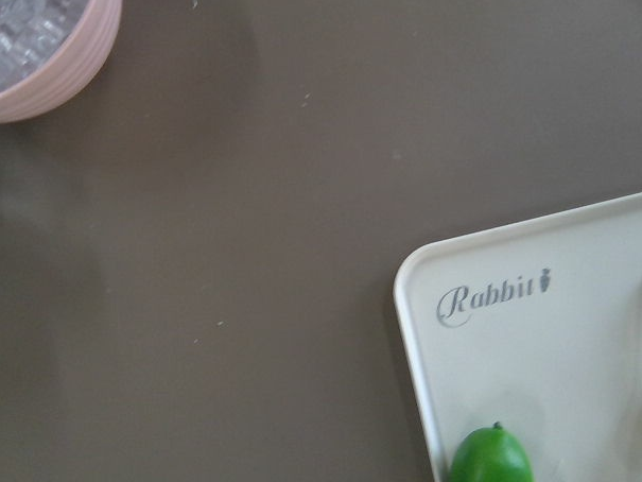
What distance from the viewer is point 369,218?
0.38m

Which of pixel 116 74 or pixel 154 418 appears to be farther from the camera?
pixel 116 74

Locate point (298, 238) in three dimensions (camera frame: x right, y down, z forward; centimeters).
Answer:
(-1.7, -0.2, 37.8)

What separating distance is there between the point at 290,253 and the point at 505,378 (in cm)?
18.2

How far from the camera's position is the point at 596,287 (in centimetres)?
36.3

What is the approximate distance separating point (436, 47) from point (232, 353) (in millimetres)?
285

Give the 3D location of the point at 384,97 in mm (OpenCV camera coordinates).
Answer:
(50, -113, 387)

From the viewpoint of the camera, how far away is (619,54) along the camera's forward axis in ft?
1.25

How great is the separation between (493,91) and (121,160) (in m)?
0.30

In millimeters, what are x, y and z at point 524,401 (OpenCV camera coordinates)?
(147, 116, 356)

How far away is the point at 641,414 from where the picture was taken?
35.2 cm

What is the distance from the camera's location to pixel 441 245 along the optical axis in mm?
364

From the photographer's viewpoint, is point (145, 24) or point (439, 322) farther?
point (145, 24)

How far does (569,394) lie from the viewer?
0.35m

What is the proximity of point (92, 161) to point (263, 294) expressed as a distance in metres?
0.17

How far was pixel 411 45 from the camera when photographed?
1.282 feet

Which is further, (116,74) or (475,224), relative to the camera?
(116,74)

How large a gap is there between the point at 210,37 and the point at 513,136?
25.3cm

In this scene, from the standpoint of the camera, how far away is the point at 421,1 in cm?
39.5

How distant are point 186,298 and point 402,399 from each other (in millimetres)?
178

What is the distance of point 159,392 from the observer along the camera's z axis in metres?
0.37
